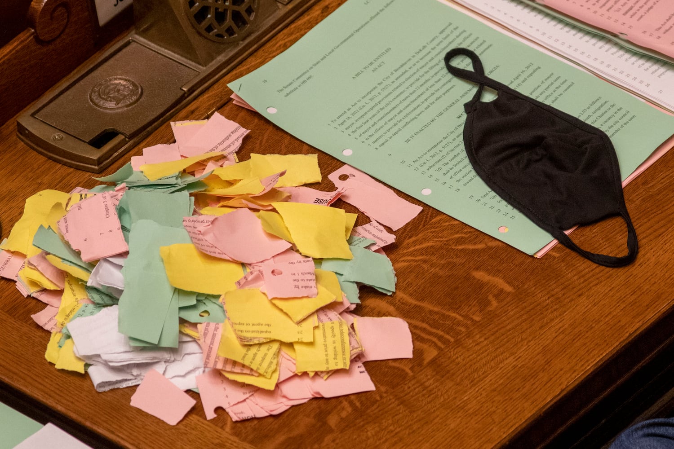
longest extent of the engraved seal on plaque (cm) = 4.5
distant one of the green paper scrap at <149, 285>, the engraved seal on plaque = engraved seal on plaque
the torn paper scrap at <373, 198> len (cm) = 7.2
